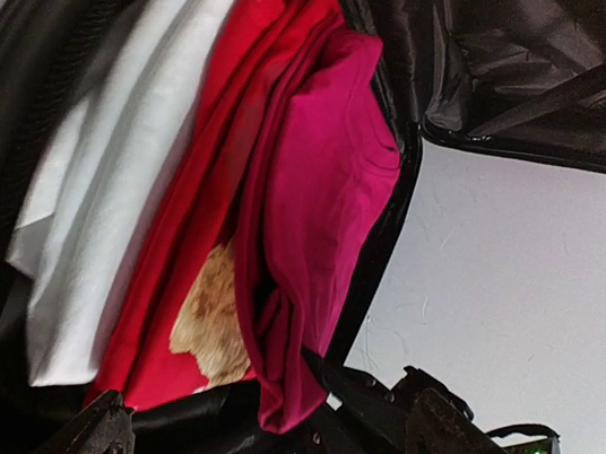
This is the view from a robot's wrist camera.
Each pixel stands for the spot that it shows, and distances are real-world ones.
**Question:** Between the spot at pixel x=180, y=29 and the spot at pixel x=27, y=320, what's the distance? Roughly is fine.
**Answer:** The distance is about 5 in.

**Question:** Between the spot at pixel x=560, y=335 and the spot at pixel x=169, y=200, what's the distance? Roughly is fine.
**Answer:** The distance is about 23 in.

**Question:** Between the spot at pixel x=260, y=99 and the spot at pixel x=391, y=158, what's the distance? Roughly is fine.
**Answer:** The distance is about 7 in.

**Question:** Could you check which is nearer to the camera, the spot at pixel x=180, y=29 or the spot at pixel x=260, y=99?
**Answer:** Closer: the spot at pixel x=180, y=29

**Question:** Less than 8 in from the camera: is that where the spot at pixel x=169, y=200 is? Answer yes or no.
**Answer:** Yes

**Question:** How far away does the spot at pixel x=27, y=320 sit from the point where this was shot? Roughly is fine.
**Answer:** Estimated at 4 in.

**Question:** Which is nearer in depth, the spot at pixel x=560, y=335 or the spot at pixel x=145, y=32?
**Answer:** The spot at pixel x=145, y=32 is in front.

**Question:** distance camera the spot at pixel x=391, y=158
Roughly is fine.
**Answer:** Depth: 12 in.

